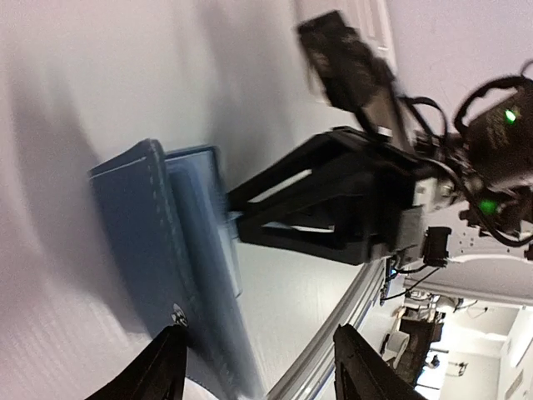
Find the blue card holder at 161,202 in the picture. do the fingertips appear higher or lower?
Lower.
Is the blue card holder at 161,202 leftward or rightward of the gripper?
Left.
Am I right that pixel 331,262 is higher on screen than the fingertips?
Yes.
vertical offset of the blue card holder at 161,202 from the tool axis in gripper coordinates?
Up 4.8 centimeters.
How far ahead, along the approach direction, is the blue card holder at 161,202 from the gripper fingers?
1.7 centimeters.
